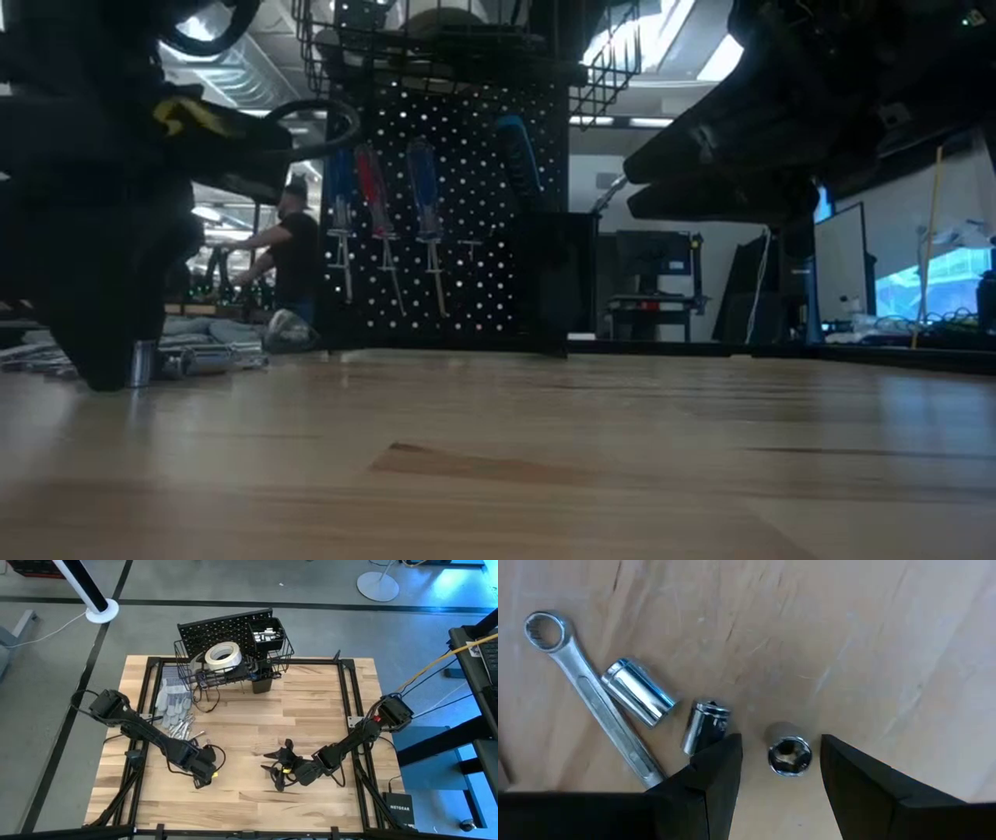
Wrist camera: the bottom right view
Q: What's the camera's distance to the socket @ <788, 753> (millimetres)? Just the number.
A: 100
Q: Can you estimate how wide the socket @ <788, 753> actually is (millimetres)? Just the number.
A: 17
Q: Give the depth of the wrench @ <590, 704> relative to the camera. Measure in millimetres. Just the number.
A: 101
